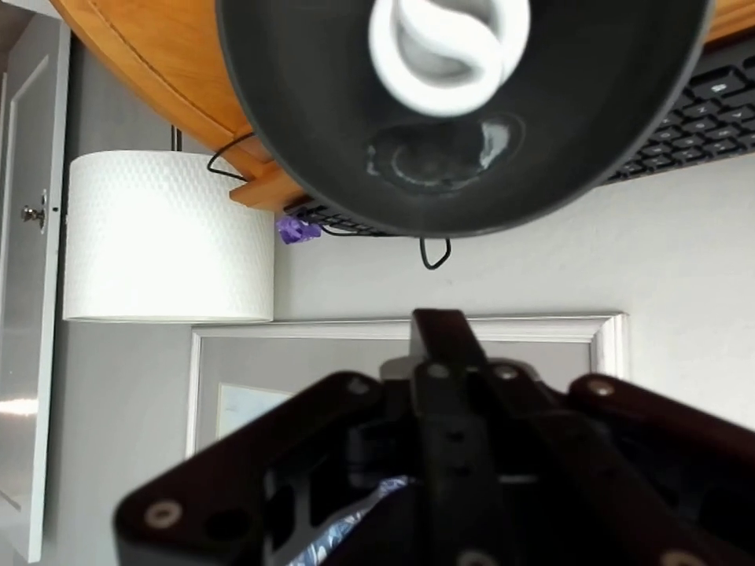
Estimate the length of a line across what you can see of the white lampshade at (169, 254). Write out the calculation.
Physical size ≈ 23.7 cm
Endpoints: (168, 321), (172, 151)
Size in the image = sqrt((172 - 168)^2 + (321 - 151)^2) = 170 px
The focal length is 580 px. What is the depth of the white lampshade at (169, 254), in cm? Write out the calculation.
Distance from the camera = focal length * physical size / size in the image = 580 * 23.7 / 170 = 80.9 cm
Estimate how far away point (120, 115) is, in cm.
190.6
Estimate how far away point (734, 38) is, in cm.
26.8
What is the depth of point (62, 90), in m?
2.210
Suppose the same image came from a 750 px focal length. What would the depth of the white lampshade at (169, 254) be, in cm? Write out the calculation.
Distance from the camera = focal length * physical size / size in the image = 750 * 23.7 / 170 = 104.6 cm
